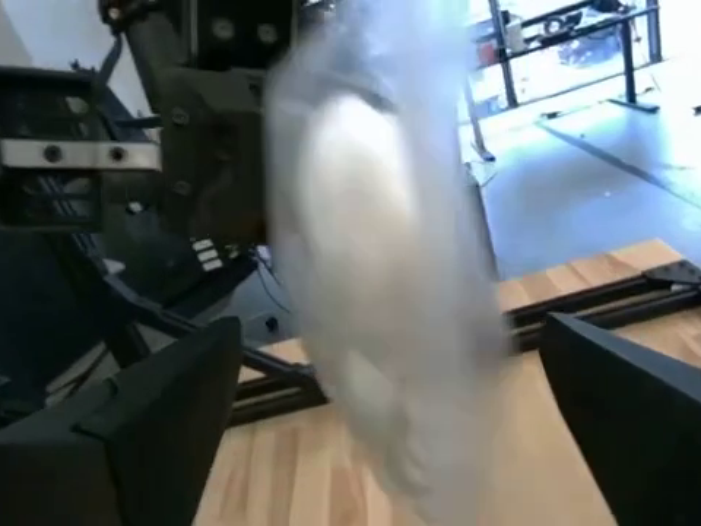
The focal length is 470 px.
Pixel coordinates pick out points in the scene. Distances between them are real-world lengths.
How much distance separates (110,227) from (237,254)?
1893mm

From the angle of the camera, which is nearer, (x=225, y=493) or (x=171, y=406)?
(x=171, y=406)

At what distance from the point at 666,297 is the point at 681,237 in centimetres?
198.0

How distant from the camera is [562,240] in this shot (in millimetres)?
2509

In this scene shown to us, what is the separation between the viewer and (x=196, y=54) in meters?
0.199

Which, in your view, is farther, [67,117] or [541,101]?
[541,101]

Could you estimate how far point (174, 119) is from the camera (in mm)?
162

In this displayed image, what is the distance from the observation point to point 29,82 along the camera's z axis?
6.48 inches

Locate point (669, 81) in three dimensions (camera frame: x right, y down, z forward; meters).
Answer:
(2.872, -1.635, 4.203)

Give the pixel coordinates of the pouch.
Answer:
(381, 249)

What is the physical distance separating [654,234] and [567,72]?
98.81 inches

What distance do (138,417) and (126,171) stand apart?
133 mm

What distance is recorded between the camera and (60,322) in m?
2.640

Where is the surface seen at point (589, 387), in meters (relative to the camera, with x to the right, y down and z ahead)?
(0.045, 0.023, 0.088)

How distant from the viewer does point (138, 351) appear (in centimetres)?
62.4

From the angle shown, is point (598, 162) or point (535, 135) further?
point (535, 135)

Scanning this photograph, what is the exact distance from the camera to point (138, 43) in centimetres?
24.6

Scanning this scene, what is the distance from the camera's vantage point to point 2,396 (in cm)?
67.3
